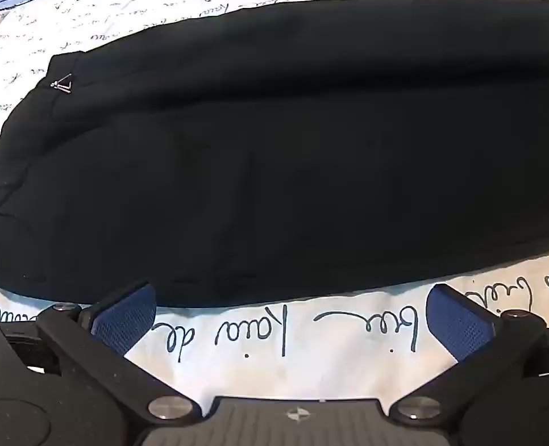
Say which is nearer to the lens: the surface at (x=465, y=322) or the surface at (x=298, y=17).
surface at (x=465, y=322)
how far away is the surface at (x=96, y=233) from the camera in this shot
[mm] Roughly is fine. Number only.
251
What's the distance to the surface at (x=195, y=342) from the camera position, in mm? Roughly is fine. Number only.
198
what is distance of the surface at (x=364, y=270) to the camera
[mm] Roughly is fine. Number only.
204
